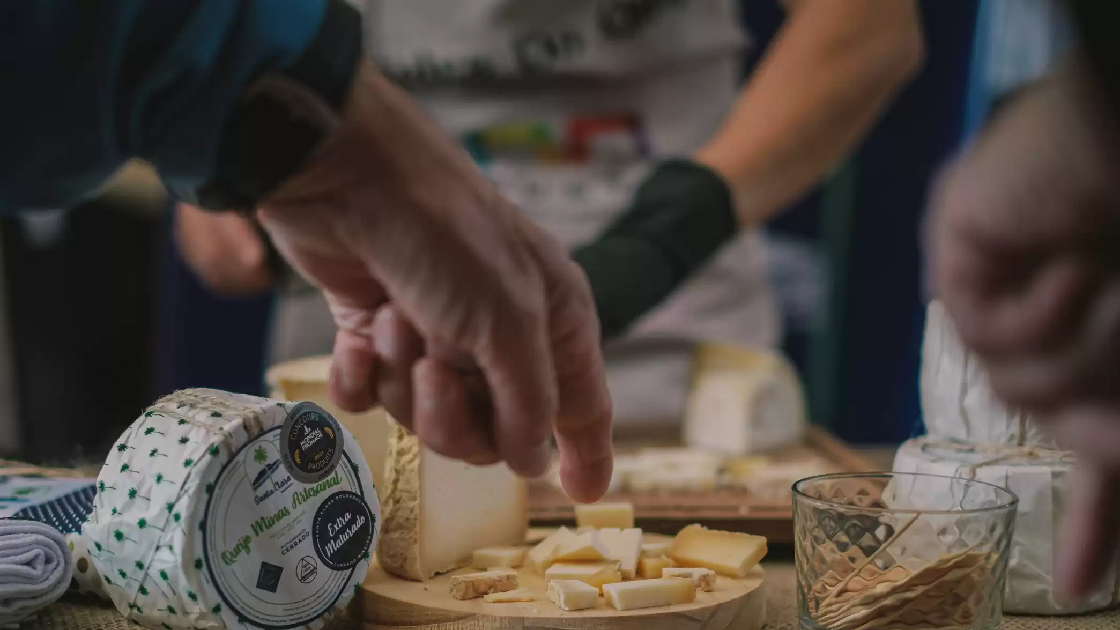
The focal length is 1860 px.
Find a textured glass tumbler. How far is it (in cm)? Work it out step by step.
Position in the image: (900, 568)
Endpoints: (799, 560), (1005, 579)
Size in the image = sqrt((1005 - 799)^2 + (579 - 560)^2) = 207 px
Physical size: about 8.3 cm
Depth = focal length * physical size / size in the image = 1860 * 8.3 / 207 = 74.6 cm
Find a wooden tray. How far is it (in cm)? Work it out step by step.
Position in the image: (552, 627)
Endpoints: (359, 619), (757, 627)
Size in the image = sqrt((757 - 359)^2 + (627 - 619)^2) = 398 px
Physical size: about 16.4 cm
Depth = focal length * physical size / size in the image = 1860 * 16.4 / 398 = 76.6 cm
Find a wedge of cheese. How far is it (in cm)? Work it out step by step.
Position in the image: (444, 509)
Endpoints: (380, 509), (527, 509)
Size in the image = 527 - 380 = 147 px
Physical size: about 6.5 cm
Depth = focal length * physical size / size in the image = 1860 * 6.5 / 147 = 82.2 cm
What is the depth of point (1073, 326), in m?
0.521
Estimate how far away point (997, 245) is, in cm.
52.5
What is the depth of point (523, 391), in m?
0.667
